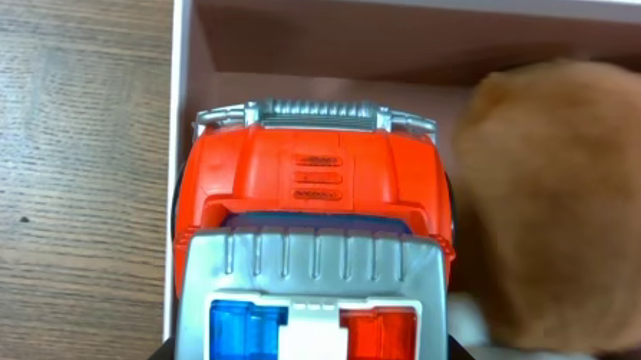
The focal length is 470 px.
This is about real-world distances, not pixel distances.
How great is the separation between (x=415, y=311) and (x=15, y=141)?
19.4cm

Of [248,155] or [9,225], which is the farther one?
[9,225]

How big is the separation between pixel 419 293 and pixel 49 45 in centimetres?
19.9

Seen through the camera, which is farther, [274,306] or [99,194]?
[99,194]

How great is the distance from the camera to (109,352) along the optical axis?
0.639 feet

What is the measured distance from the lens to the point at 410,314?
2.87 inches

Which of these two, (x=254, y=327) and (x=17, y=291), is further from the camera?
(x=17, y=291)

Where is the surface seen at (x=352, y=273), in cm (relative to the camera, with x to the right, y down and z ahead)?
(0.5, 1.5, 7.3)

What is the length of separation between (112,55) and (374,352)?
7.24 inches

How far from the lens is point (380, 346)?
2.84 inches

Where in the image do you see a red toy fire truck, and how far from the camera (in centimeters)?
[313,244], 7.3 centimeters

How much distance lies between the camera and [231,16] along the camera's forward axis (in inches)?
5.53

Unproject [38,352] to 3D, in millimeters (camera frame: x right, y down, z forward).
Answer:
(-119, 72, 191)

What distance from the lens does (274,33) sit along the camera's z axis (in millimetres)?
155

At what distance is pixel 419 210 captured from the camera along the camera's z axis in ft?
0.264

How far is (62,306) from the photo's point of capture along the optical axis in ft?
0.635

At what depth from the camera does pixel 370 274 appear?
7.3 centimetres

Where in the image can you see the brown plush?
(572,200)
